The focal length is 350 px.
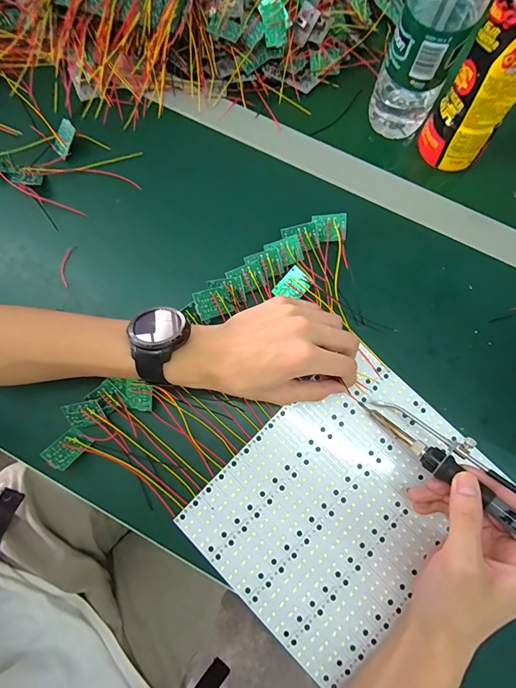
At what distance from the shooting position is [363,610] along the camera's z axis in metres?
0.293

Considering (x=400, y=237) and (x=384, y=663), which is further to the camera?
(x=400, y=237)

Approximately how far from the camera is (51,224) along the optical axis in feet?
1.207

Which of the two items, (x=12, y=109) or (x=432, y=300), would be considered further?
(x=12, y=109)

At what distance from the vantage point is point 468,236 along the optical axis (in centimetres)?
36.4

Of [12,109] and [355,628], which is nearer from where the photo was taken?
[355,628]

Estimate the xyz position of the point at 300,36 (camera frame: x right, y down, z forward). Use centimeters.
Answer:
(4.9, -35.5, 40.0)

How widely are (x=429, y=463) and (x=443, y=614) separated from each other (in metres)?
0.100

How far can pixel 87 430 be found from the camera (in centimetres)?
32.6

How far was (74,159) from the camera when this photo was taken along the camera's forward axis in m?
0.382

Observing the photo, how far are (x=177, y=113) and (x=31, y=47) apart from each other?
18.5 cm

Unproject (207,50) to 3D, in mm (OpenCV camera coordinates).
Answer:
(-56, -331, 390)

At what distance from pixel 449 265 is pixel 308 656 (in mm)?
380

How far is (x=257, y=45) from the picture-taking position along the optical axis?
1.290 ft

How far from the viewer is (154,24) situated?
36.8 cm

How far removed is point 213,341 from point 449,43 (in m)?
0.325

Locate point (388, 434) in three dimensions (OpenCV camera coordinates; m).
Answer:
(0.121, 0.084, 0.322)

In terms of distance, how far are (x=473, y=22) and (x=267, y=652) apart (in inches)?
49.40

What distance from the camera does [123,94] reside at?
393 mm

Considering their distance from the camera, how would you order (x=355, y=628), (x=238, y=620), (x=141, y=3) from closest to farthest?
(x=355, y=628), (x=141, y=3), (x=238, y=620)

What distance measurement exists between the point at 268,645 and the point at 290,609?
2.770 feet

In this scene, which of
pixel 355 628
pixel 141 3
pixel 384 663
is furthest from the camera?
pixel 141 3

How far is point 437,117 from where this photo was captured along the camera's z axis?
1.199 feet
